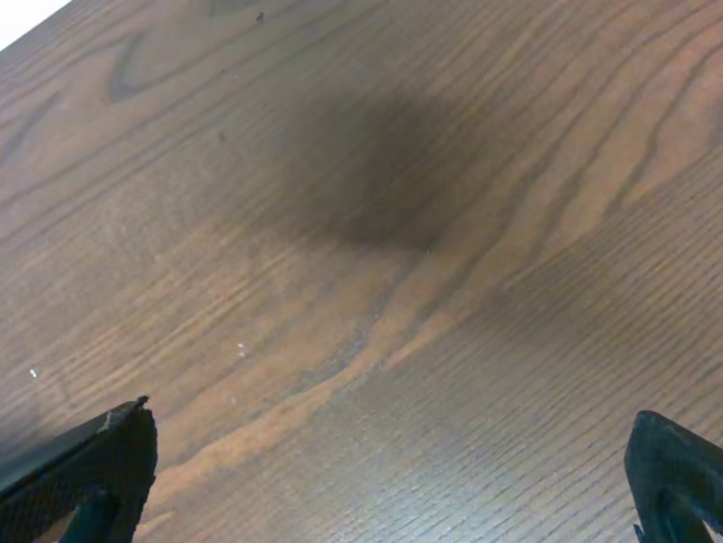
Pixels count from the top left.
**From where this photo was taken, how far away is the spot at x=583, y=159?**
About 25.9 cm

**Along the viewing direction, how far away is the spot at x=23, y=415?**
About 30.1 cm

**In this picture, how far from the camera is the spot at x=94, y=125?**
About 33.5 cm

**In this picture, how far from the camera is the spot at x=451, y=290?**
About 26.1 cm

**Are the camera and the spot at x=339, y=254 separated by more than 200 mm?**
Yep

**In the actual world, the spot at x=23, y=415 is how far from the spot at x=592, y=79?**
About 38.7 cm

